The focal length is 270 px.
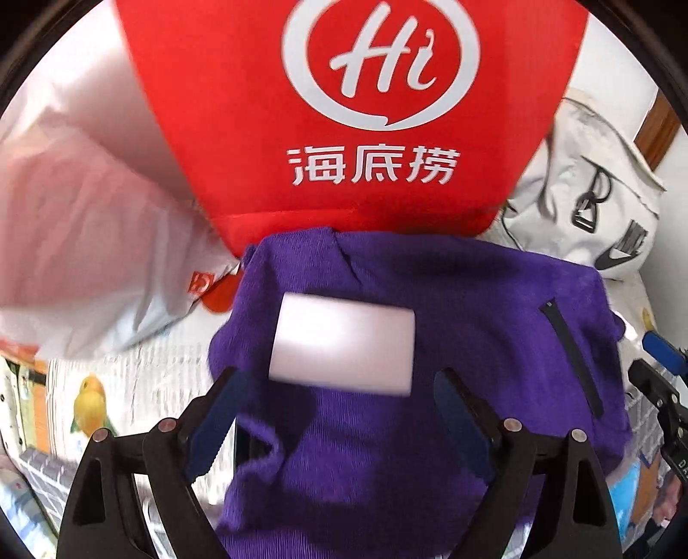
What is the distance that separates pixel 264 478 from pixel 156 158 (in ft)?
0.70

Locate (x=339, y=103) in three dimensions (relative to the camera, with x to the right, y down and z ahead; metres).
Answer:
(0.000, -0.088, 0.096)

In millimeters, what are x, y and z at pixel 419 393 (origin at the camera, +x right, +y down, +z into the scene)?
(53, 63, 163)

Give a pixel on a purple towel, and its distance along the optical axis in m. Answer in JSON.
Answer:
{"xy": [430, 326], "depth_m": 0.183}

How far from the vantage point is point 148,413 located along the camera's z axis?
0.15 meters

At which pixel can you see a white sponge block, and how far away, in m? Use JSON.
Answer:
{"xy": [344, 344], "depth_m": 0.145}

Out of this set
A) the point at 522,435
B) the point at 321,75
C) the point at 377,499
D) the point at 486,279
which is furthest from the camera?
the point at 486,279

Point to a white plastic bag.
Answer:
(86, 240)

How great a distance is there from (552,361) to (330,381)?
0.20 meters

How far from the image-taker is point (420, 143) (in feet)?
0.39

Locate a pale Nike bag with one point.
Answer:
(593, 189)

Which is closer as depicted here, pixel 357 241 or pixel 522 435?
pixel 522 435

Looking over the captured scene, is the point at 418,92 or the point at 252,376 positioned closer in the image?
the point at 418,92

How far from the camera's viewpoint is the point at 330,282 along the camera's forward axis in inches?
7.17

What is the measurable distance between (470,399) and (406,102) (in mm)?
129

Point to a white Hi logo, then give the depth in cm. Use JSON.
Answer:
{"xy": [351, 116], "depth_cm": 10.2}

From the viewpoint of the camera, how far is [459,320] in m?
0.19

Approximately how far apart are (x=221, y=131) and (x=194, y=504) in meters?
0.15

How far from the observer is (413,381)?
16.7cm

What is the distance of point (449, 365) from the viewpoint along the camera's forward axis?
0.17 meters

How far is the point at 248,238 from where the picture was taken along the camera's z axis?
185 millimetres

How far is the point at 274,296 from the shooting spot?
0.16m

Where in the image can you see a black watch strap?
(572, 348)
